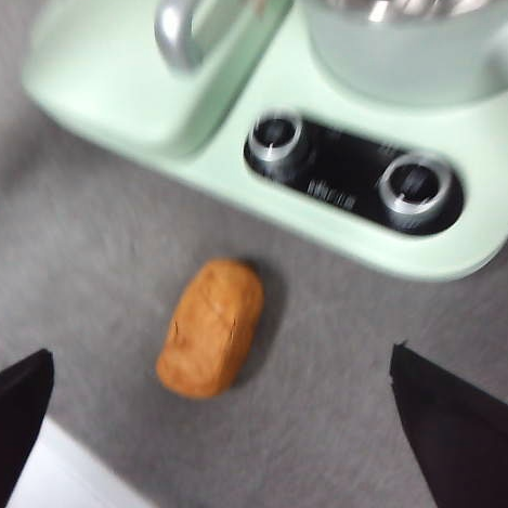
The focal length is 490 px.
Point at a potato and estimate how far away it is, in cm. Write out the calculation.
Pixel: (213, 323)
Endpoints: (189, 396), (234, 261)
Size in pixels = √((234 - 189)² + (396 - 261)²) = 142 px
Actual size ≈ 9.0 cm
Depth = focal length × actual size / size in pixels = 490 × 9.0 / 142 = 31.1 cm
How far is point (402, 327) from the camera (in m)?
0.30
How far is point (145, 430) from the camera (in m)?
0.34
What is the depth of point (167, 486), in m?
0.33
